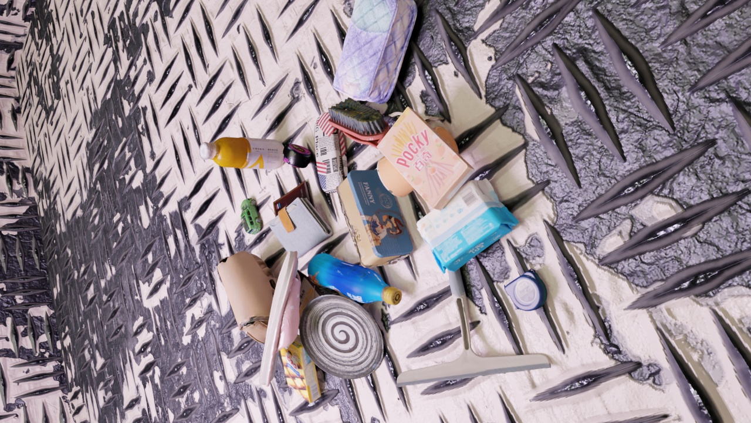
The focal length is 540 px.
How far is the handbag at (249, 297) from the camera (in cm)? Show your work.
Endpoints: (232, 254), (264, 341)
Real size ≈ 20.4 cm
Apparent size = √((264 − 232)² + (341 − 254)²) = 93 px
Depth = focal length × real size ÷ apparent size = 540 × 20.4 ÷ 93 = 118.5 cm
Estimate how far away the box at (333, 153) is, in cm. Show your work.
Endpoints: (327, 112), (333, 192)
Real size ≈ 16.1 cm
Apparent size = √((333 − 327)² + (192 − 112)²) = 80 px
Depth = focal length × real size ÷ apparent size = 540 × 16.1 ÷ 80 = 108.7 cm
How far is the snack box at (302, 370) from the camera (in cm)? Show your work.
Endpoints: (291, 343), (311, 402)
Real size ≈ 13.1 cm
Apparent size = √((311 − 291)² + (402 − 343)²) = 62 px
Depth = focal length × real size ÷ apparent size = 540 × 13.1 ÷ 62 = 114.1 cm
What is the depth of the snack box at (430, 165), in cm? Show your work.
Endpoints: (388, 129), (456, 192)
Real size ≈ 14.2 cm
Apparent size = √((456 − 388)² + (192 − 129)²) = 93 px
Depth = focal length × real size ÷ apparent size = 540 × 14.2 ÷ 93 = 82.5 cm
